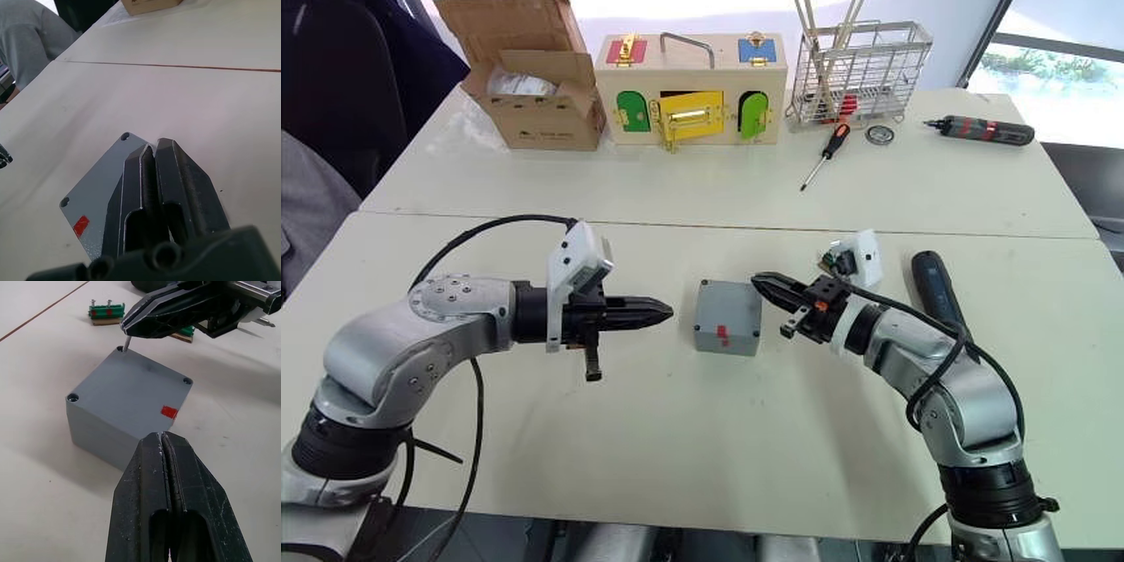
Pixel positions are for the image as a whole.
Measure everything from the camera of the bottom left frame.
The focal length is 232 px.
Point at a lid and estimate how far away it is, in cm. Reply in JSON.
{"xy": [132, 383], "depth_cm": 17.1}
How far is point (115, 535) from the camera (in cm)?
5.5
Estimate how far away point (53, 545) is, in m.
0.15
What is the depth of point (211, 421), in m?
0.23
